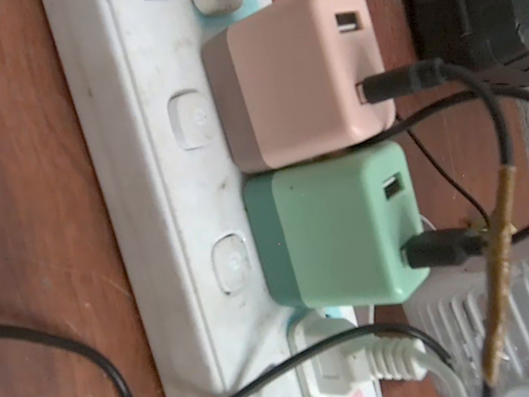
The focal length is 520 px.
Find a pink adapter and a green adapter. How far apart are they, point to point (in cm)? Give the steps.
Pink adapter: pixel (293, 77), depth ~ 14.1 cm
Green adapter: pixel (333, 232), depth ~ 14.7 cm
Offset across the image ~ 4.1 cm
Depth offset = 14.7 - 14.1 = 0.6 cm
Straight-line distance = sqrt(offset across the image**2 + depth offset**2) = sqrt(4.1**2 + 0.6**2) = 4.1 cm
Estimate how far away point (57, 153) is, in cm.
14.5
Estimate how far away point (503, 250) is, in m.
0.126
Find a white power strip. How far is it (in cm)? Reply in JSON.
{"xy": [107, 22], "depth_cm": 13.9}
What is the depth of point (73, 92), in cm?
15.0
